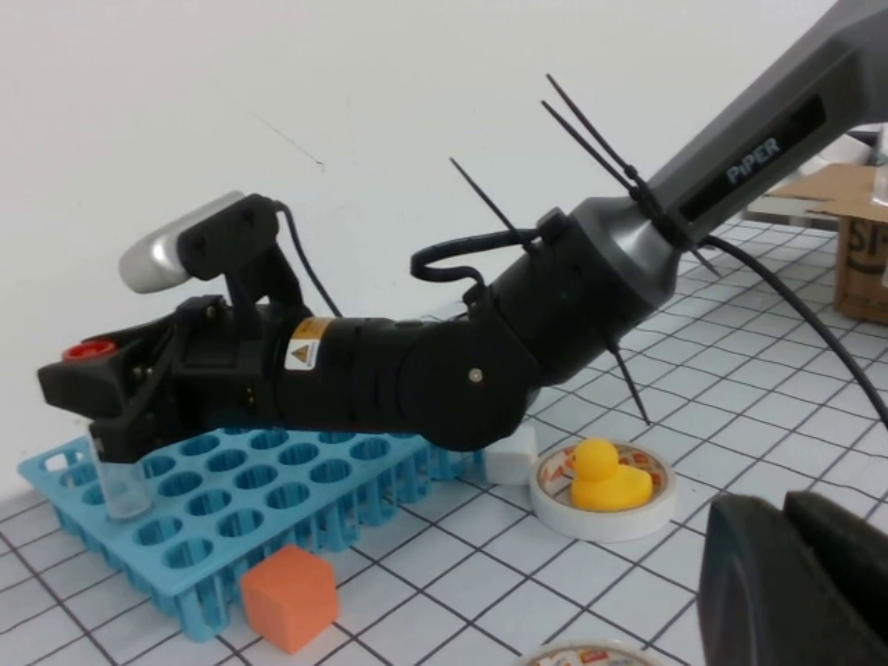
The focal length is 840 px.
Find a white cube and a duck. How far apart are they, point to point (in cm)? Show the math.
White cube: at (509, 458), depth ≈ 56.4 cm
Duck: at (605, 484), depth ≈ 52.0 cm
Gap across the image ≈ 5.6 cm
Depth gap = 56.4 - 52.0 = 4.4 cm
Total distance = √(gap across the image² + depth gap²) = √(5.6² + 4.4²) = 7.1 cm
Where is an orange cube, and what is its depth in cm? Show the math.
Pixel: (292, 602)
Opposite edges: (251, 626), (332, 568)
Size in pixels = √((332 - 251)² + (626 - 568)²) = 100 px
True size ≈ 5.2 cm
Distance from the camera = focal length × true size / size in pixels = 840 × 5.2 / 100 = 43.7 cm
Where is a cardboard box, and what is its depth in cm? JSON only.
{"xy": [837, 193], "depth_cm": 78.0}
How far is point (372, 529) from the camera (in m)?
0.537
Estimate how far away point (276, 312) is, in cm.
42.8
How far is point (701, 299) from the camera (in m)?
0.871
